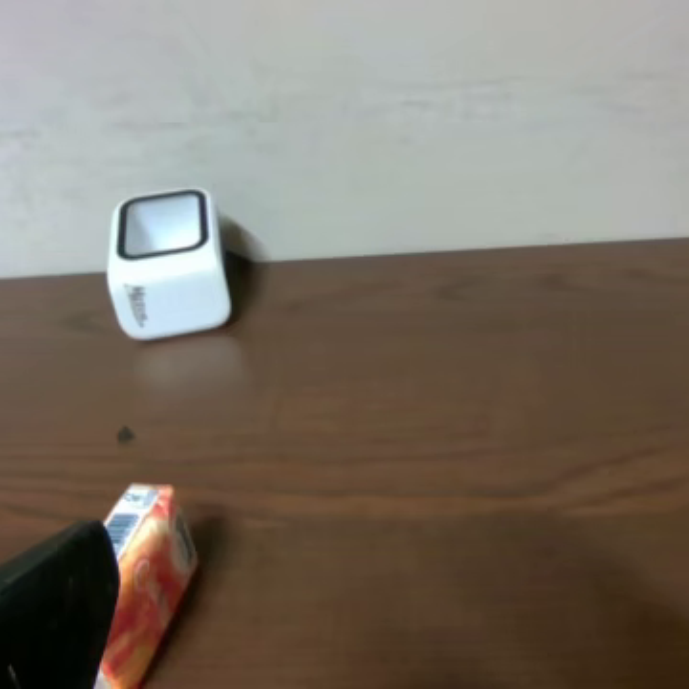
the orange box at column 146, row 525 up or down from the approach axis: down
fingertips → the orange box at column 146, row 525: 201 millimeters
